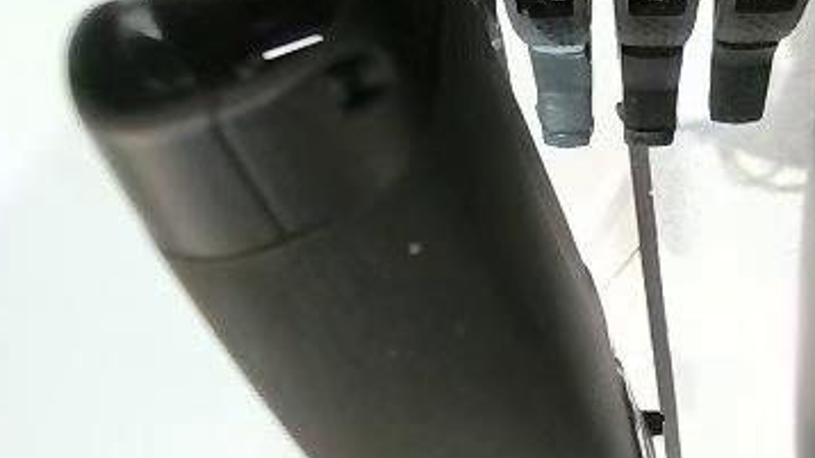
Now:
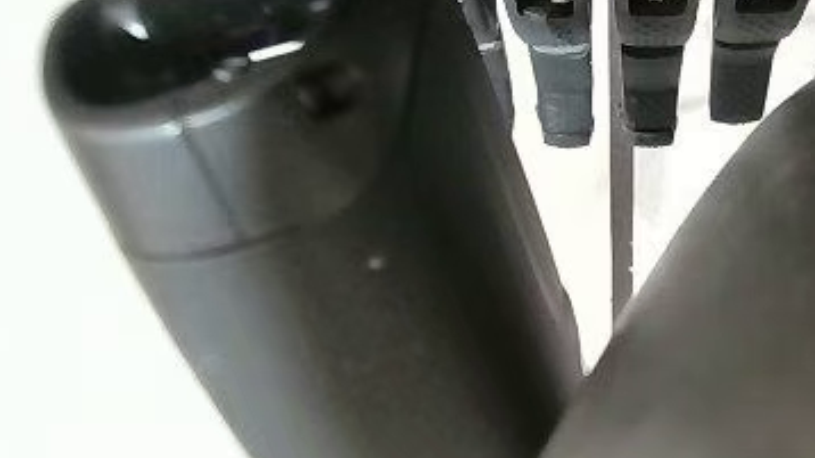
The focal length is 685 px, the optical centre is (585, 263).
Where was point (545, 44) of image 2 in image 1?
on the gripper
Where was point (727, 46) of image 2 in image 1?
on the gripper
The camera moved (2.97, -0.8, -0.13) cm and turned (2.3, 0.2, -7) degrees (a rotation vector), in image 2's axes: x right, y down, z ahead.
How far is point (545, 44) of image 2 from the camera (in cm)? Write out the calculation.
In image 1: it moves with the camera, so can't triangulate
Estimated depth ≈ 15.0 cm
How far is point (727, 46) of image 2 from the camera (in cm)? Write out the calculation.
In image 1: it moves with the camera, so can't triangulate
Estimated depth ≈ 15.4 cm
